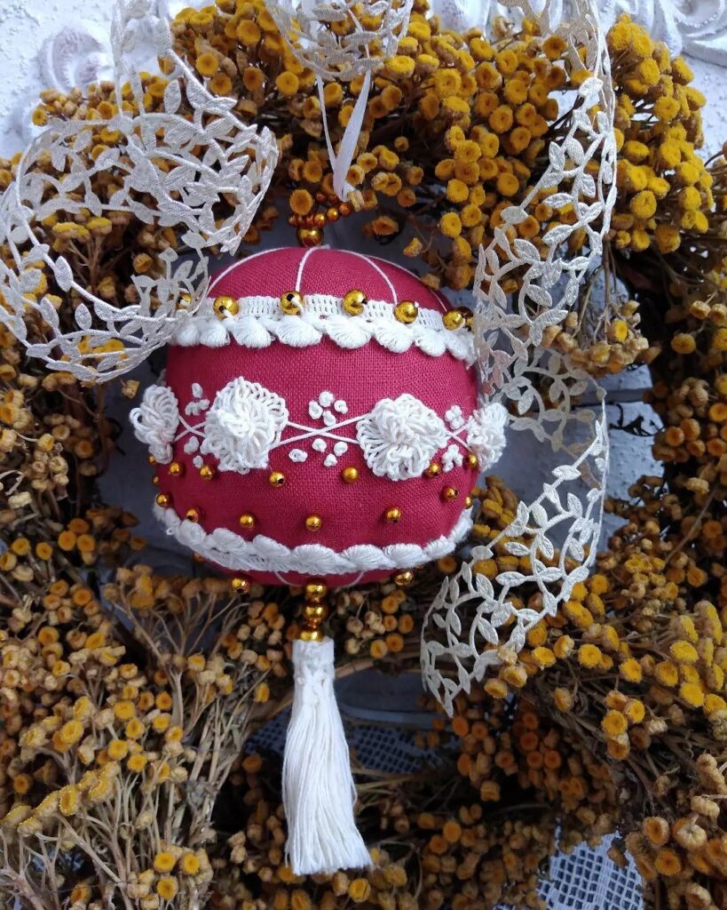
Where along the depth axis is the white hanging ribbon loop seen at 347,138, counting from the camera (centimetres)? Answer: I'd say 26.7cm.
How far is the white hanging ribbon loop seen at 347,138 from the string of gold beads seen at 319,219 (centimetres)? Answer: Straight line: 2.5cm.
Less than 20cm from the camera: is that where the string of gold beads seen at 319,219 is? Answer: Nope
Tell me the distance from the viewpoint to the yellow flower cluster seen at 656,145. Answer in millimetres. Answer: I'd estimate 278mm.
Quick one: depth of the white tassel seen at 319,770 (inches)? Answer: Estimated at 11.2in.
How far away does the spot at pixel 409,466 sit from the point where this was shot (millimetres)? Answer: Close to 257mm.
